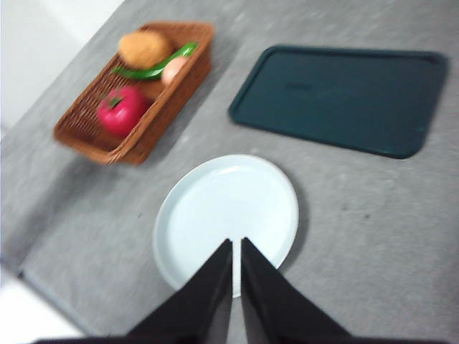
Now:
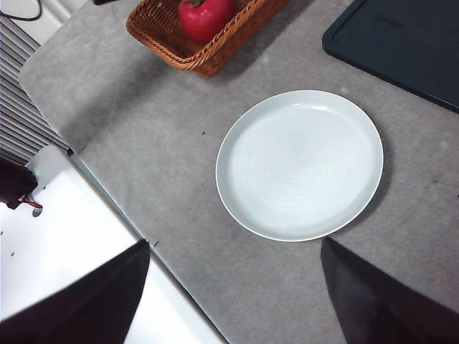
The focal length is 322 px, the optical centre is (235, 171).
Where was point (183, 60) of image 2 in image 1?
[107, 155]
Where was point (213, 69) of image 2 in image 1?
[139, 157]
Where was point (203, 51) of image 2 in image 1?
[124, 143]
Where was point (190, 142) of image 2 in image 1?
[128, 227]
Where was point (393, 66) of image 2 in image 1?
[288, 122]
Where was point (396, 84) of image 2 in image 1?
[294, 136]
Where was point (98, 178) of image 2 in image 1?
[41, 287]
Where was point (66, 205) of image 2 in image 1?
[10, 323]
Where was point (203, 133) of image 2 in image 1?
[139, 215]
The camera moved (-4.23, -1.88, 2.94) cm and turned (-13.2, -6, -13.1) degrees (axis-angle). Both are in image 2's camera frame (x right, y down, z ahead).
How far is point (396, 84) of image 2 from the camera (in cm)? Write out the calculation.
In image 1: (294, 136)
Lens distortion: small
With the camera's turn undone = (294, 136) rotated by (13.2, 6, 13.1) degrees = (349, 76)
Shift in x = 349 - 396 = -47 px
Pixels from centre = 349 - 235 = 114 px
Depth = (focal length * move right - pixels from centre * move ahead) / shift = (322 * (-4.23) - 114 * 2.94) / (-47) = (-1362.06 - 335.16) / (-47) = -1697.22 / (-47) = 36.1 cm
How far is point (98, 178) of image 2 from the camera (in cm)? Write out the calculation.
In image 1: (41, 287)
Lens distortion: small
With the camera's turn undone = (41, 287) rotated by (13.2, 6, 13.1) degrees = (79, 167)
Shift in x = 79 - 98 = -19 px
Pixels from centre = 79 - 235 = -156 px
Depth = (focal length * move right - pixels from centre * move ahead) / shift = (322 * (-4.23) - (-156) * 2.94) / (-19) = (-1362.06 - (-458.64)) / (-19) = -903.42 / (-19) = 47.5 cm
